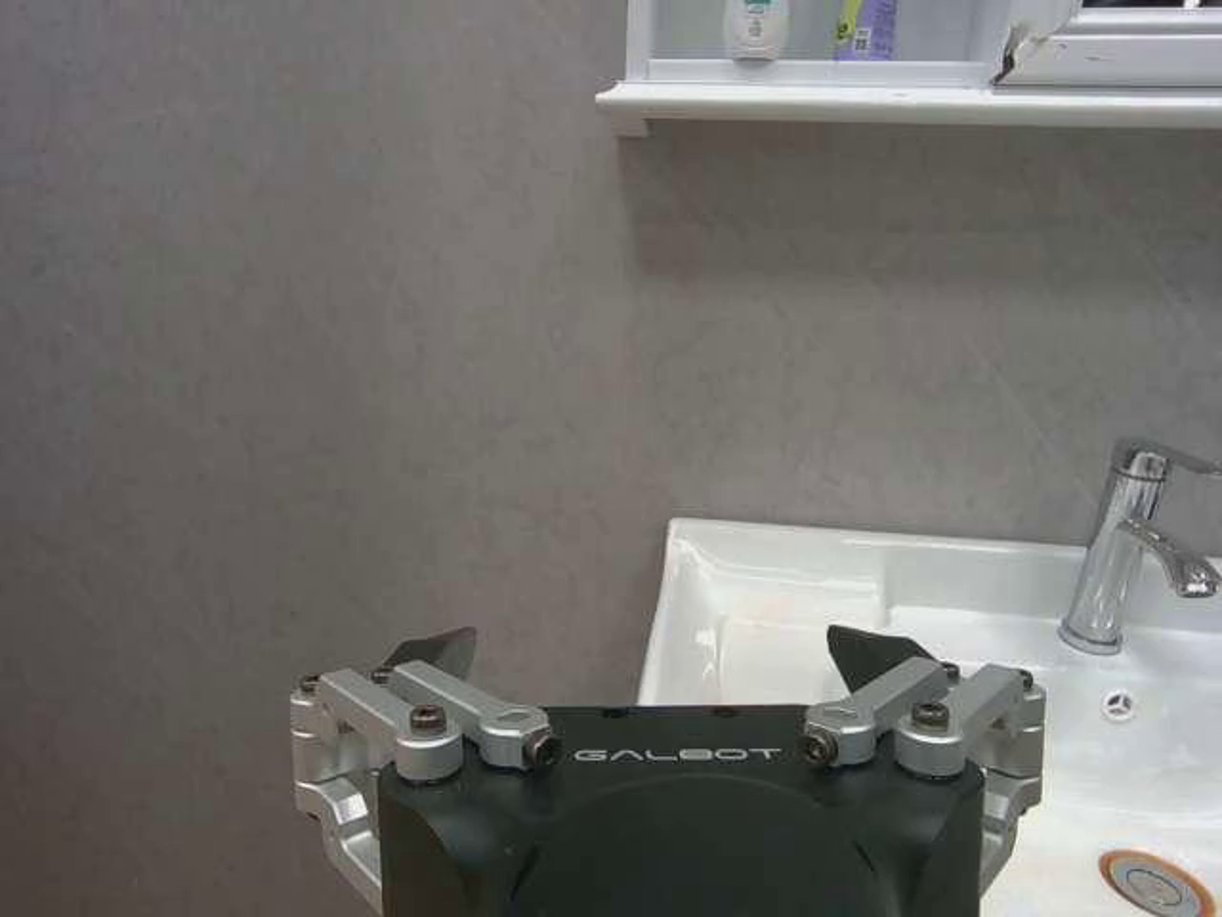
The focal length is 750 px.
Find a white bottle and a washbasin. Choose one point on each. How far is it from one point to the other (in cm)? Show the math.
White bottle: at (753, 42), depth ~ 56.8 cm
Washbasin: at (753, 593), depth ~ 70.6 cm
Offset across the image ~ 44.3 cm
Depth offset = 70.6 - 56.8 = 13.8 cm
Total distance = sqrt(offset across the image**2 + depth offset**2) = sqrt(44.3**2 + 13.8**2) = 46.4 cm
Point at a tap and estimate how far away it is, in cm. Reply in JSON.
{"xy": [1138, 472], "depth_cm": 60.7}
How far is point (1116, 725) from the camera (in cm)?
62.8
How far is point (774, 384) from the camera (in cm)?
72.2
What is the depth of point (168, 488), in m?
0.83
